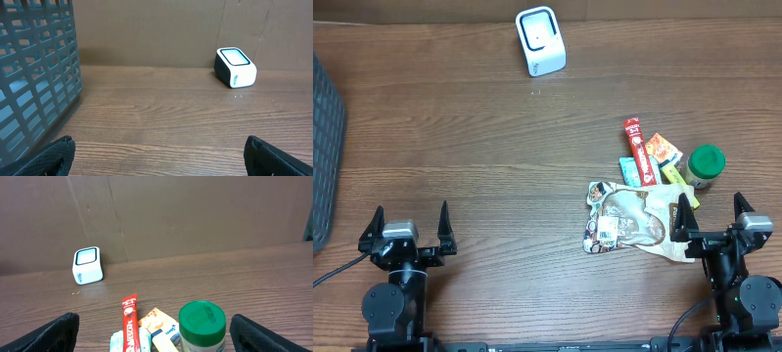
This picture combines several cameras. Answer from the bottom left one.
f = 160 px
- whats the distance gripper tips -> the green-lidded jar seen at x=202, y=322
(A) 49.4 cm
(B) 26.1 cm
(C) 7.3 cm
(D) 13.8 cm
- (D)
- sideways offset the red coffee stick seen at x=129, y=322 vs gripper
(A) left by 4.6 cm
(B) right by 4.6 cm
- (A)
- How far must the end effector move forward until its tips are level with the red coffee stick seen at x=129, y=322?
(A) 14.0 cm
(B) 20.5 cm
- (A)
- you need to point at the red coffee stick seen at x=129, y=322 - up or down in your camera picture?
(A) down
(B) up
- (A)
